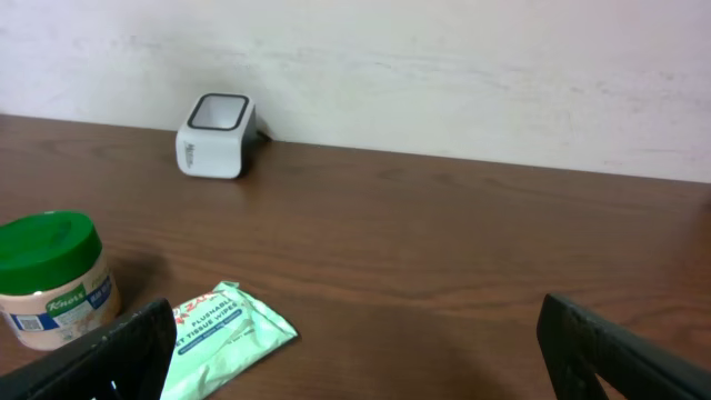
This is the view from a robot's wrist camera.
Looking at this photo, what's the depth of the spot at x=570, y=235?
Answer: Roughly 43.2 cm from the viewpoint.
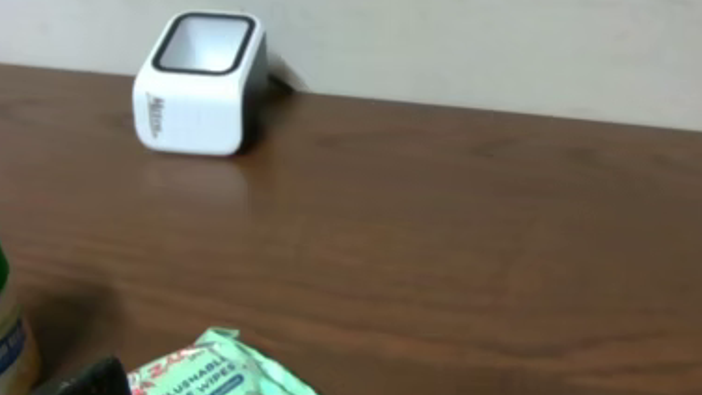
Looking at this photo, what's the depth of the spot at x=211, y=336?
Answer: Roughly 29.4 cm from the viewpoint.
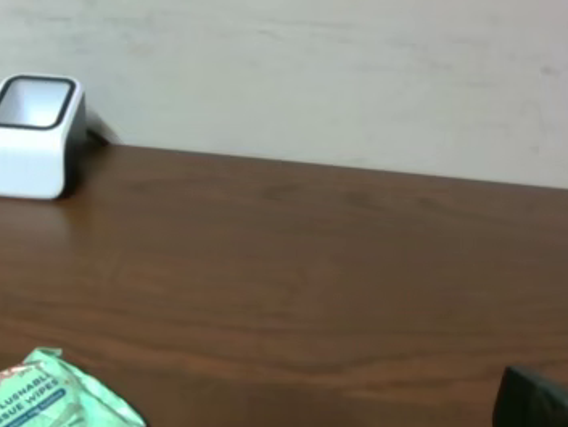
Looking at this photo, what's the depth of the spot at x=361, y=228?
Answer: Roughly 49.9 cm from the viewpoint.
